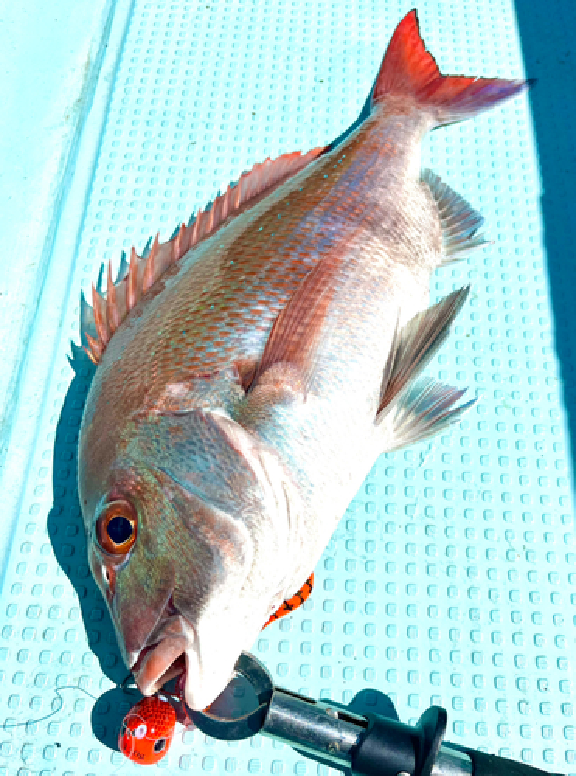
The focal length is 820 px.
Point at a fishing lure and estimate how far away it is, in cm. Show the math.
Location: (162, 714)
Edge pixels: (123, 753), (312, 581)
Size in the image = √((312 - 123)² + (753 - 581)²) = 256 px
True size ≈ 12.0 cm
Distance = focal length × true size / size in the image = 820 × 12.0 / 256 = 38.4 cm
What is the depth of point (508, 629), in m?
0.428
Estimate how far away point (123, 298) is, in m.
0.410
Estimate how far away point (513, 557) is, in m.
0.441
